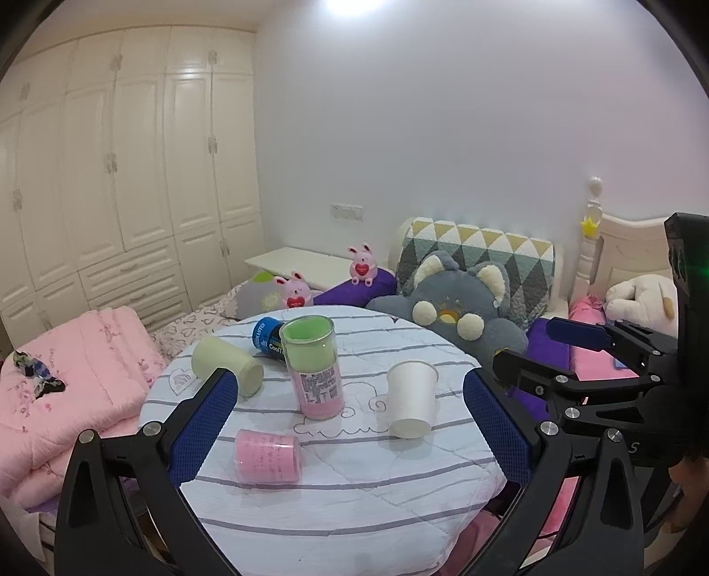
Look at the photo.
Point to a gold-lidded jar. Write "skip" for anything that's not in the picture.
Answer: skip
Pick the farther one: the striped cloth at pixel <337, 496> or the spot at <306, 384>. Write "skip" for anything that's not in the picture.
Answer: The spot at <306, 384>.
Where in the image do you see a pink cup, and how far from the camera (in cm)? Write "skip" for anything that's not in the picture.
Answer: <268, 457>, 24 centimeters
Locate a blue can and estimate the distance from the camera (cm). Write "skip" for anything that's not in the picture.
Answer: <266, 339>, 45 centimeters
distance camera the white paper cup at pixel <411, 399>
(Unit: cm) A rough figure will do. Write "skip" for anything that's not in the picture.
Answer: 30 centimeters.
